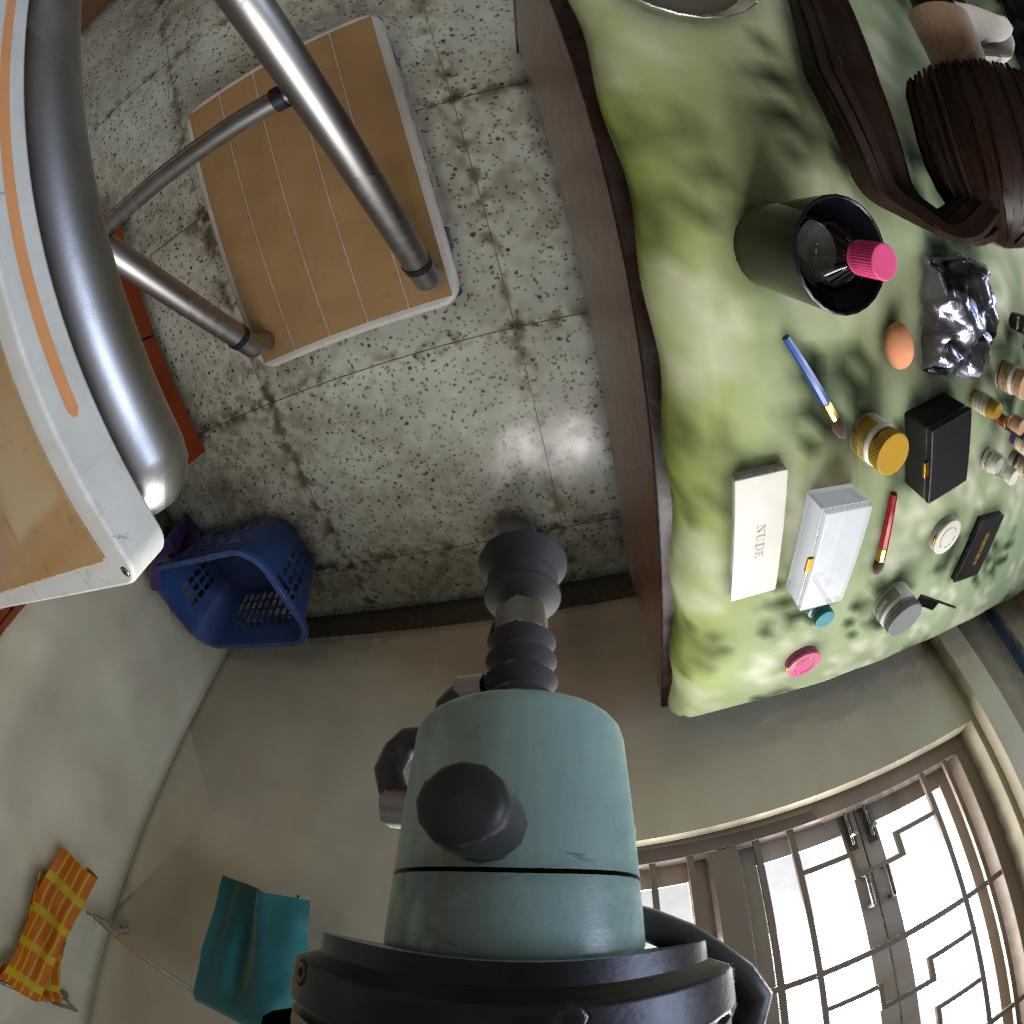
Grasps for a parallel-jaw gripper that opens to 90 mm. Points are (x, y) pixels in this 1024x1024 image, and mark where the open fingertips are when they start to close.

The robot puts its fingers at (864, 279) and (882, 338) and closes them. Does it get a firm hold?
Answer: No

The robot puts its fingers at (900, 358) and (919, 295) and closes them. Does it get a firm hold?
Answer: No

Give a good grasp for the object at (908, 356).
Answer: [[878, 372], [903, 311]]

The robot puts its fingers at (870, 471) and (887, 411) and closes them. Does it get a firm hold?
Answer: Yes

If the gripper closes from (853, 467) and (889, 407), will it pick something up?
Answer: Yes

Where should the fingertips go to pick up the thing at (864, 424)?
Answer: [[861, 469], [893, 415]]

